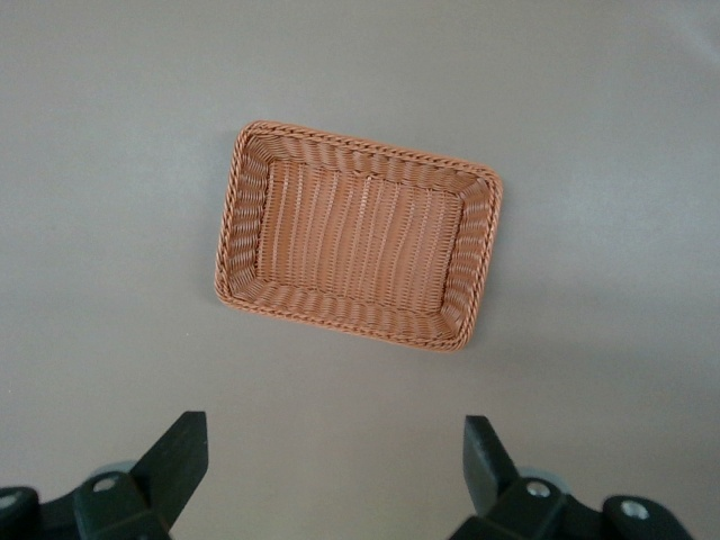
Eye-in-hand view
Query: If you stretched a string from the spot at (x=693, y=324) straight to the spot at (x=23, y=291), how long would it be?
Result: 983 mm
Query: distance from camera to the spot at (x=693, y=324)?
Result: 615 mm
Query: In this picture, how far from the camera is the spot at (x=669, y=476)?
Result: 638 mm
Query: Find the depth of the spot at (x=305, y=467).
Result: 661 mm
